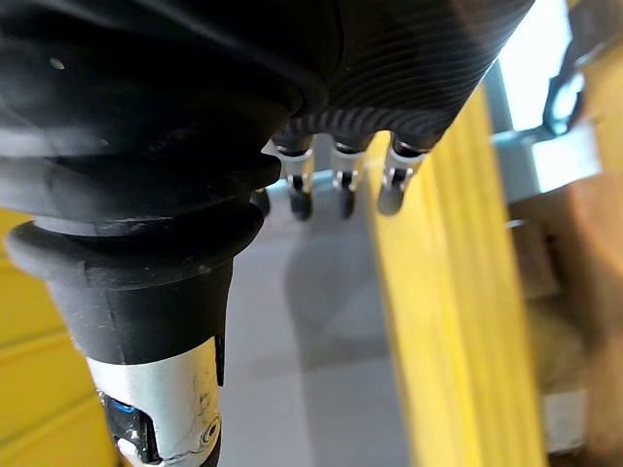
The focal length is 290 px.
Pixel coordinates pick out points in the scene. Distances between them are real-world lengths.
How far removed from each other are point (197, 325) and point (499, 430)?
11.53 inches

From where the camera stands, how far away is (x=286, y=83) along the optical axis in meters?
0.055

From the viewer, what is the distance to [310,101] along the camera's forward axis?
6.5cm

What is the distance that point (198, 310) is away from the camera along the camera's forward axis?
71 millimetres

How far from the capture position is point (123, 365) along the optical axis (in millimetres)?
70

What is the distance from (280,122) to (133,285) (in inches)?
1.74

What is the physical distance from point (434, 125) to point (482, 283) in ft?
0.642

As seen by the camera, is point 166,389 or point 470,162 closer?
point 166,389

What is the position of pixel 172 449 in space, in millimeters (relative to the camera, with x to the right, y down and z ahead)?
(-36, 55, 80)

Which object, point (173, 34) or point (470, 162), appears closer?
point (173, 34)

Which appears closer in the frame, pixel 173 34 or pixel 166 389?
pixel 173 34

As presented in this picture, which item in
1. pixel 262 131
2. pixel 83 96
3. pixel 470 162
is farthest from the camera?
pixel 470 162

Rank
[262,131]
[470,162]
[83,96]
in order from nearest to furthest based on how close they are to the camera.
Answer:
[83,96] < [262,131] < [470,162]

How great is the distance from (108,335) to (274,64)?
65 millimetres

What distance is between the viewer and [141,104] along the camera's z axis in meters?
0.041

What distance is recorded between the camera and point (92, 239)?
0.173 feet

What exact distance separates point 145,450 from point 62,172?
7.2 cm

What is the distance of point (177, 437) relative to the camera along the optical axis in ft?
0.263

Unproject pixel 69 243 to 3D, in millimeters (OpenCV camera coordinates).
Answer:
(-42, -1, 53)

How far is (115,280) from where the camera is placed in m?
0.052

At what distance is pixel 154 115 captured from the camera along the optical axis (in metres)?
0.043

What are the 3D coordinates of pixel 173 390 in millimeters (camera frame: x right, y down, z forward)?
(-34, 37, 76)

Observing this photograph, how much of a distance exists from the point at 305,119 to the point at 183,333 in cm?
6.6
